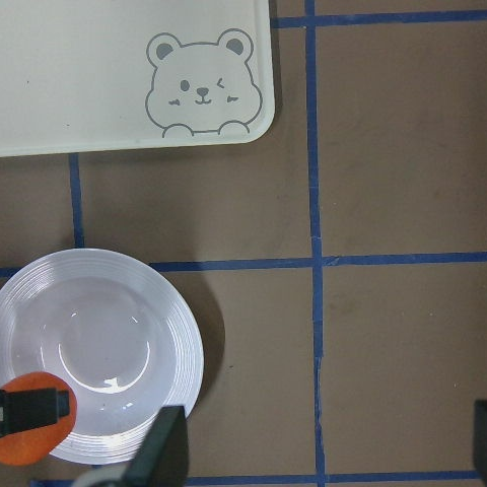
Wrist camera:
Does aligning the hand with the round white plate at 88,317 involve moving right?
no
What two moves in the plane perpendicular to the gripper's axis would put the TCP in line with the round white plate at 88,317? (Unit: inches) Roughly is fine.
Move the gripper 9 in to the left and 2 in down.
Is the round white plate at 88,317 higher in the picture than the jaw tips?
Yes.
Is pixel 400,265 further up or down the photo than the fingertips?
In the photo, pixel 400,265 appears further up.
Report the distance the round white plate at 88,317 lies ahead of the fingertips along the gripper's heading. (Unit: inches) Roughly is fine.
Looks like 13 in.
